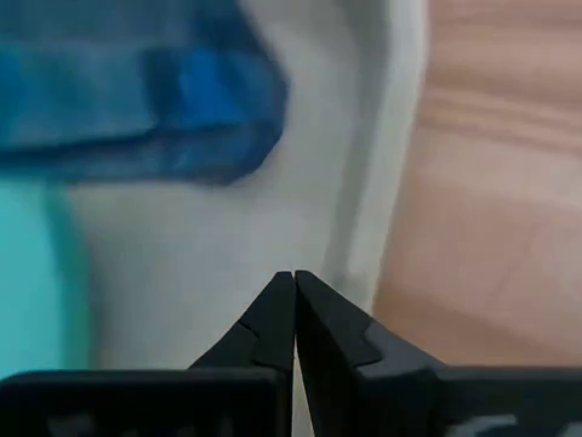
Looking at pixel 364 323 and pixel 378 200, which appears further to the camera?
pixel 378 200

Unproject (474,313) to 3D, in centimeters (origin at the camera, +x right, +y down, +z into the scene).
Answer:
(5.2, 2.7, 11.6)

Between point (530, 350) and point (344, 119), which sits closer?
point (530, 350)

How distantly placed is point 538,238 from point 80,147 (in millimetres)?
162

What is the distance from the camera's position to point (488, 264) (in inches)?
4.53

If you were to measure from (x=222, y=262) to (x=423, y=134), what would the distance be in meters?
0.082

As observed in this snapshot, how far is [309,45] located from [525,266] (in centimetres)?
9.6

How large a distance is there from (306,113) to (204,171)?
4.3 cm

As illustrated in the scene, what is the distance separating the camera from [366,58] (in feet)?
0.425

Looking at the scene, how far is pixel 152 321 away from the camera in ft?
0.514

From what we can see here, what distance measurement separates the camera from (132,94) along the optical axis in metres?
0.149

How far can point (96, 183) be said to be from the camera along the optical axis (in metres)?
0.167

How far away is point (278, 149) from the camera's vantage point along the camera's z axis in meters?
0.140

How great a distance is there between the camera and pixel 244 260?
0.468ft

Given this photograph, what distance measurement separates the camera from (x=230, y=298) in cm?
14.4

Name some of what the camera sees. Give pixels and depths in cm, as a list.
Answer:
- cup (72, 85): 15.4 cm

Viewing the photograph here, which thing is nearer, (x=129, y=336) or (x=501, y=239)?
(x=501, y=239)

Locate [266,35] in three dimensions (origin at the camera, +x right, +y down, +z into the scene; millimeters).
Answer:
(-9, -66, 142)
